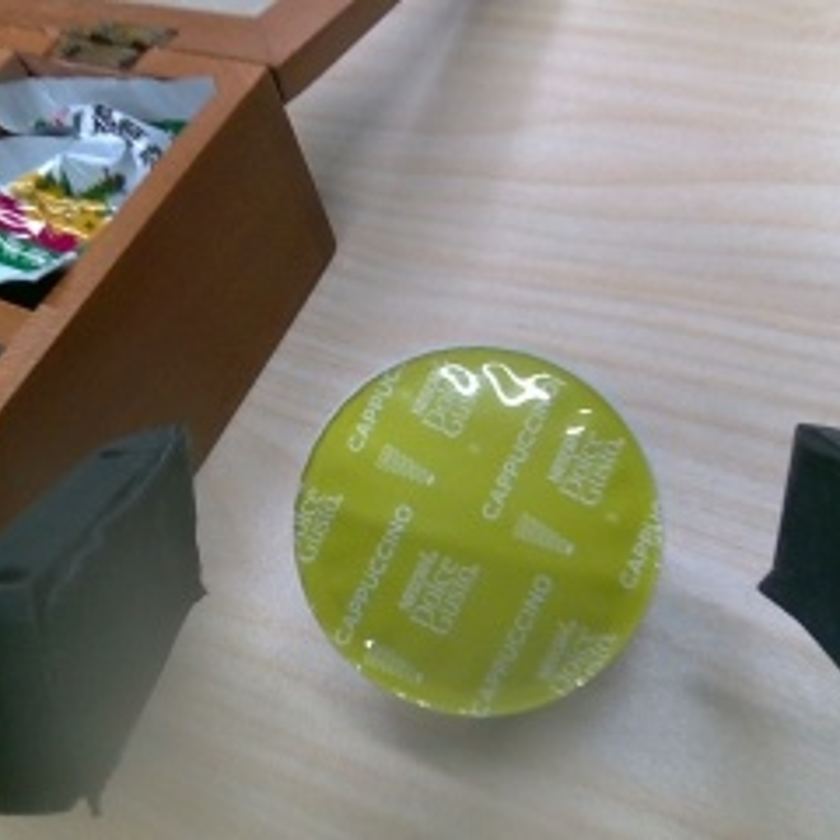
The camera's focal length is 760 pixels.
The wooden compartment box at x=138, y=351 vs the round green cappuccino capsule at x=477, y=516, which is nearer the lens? the round green cappuccino capsule
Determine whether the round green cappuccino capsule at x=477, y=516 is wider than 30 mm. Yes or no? yes
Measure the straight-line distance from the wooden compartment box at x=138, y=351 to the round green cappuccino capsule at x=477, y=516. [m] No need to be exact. 0.07 m
